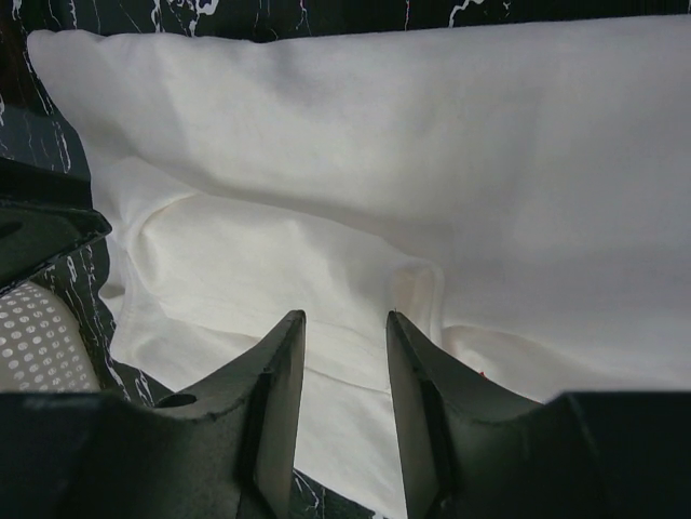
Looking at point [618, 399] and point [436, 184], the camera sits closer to point [618, 399].
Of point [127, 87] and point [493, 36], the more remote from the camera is point [127, 87].
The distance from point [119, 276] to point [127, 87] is 6.2 inches.
